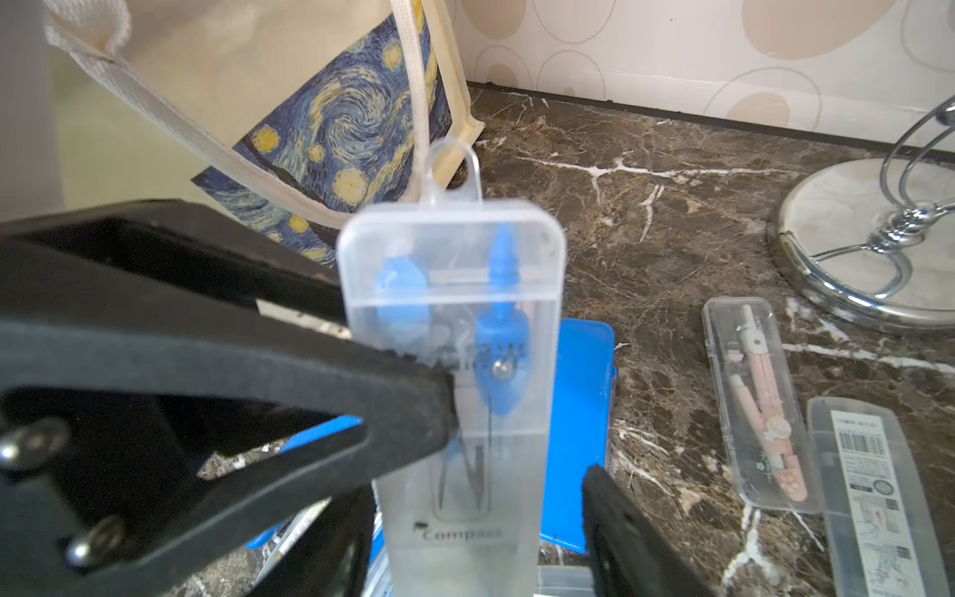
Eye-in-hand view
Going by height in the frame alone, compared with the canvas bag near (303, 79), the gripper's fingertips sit lower.
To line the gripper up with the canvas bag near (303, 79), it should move 11 cm left and 11 cm up.
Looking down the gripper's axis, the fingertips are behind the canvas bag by 19 cm.
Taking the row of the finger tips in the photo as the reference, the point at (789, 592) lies below it.
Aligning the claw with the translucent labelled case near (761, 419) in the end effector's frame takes 19 cm right and 8 cm down.
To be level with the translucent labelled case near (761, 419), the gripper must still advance 11 cm.
